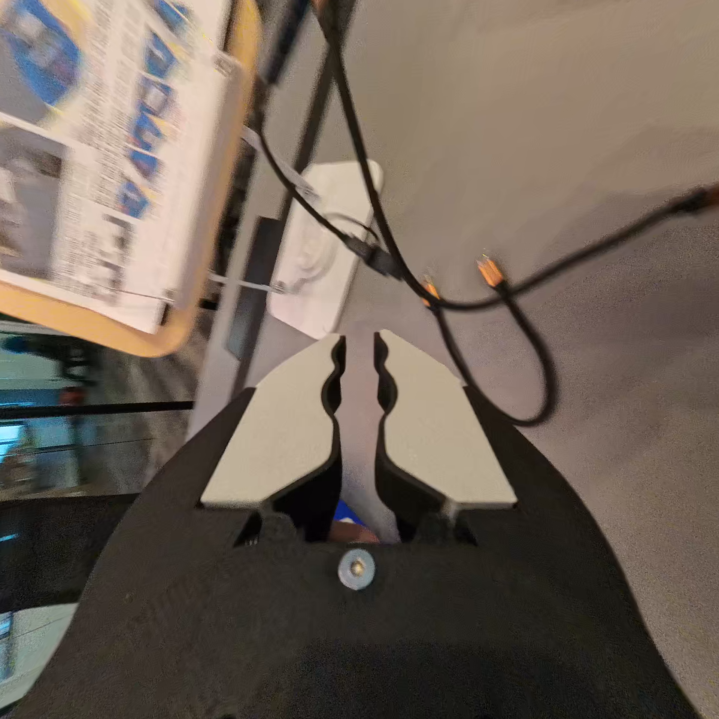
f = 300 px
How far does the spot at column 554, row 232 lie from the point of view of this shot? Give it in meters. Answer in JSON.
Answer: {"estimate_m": 0.230}
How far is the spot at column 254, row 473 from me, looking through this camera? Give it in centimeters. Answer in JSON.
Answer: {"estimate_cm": 6.8}
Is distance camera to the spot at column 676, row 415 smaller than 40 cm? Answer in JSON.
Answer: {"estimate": true}
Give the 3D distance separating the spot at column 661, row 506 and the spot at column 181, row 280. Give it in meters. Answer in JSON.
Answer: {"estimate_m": 0.392}
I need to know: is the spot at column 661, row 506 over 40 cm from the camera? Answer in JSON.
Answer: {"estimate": false}
